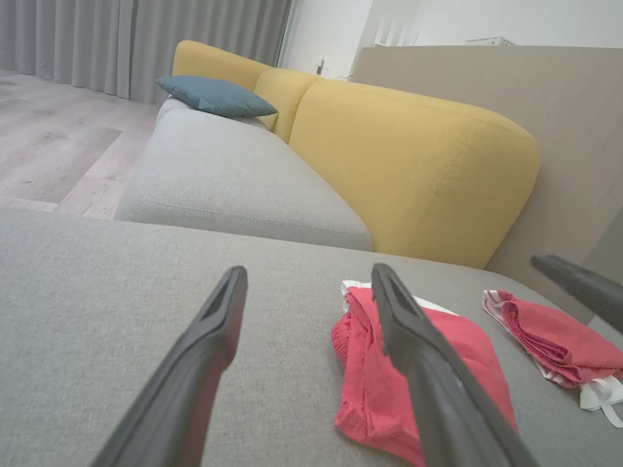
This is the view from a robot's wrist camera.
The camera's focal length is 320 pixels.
Prompt: Is pixel 436,71 more distant from the camera than 200 cm? Answer yes or no.
Response: no

Prompt: Is distance camera to pixel 526,61 smaller than 43 cm? Answer yes or no.
Response: no

Prompt: What is the distance between the camera and pixel 607,419? (in centimetres)
Response: approximately 33.6 cm

